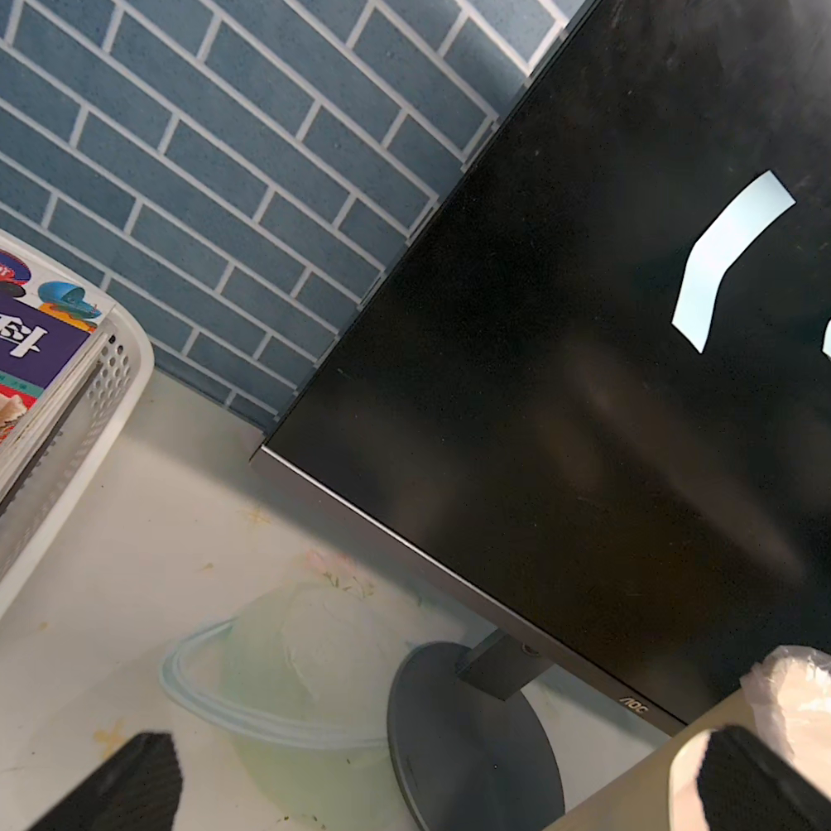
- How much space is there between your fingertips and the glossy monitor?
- 25.1 cm.
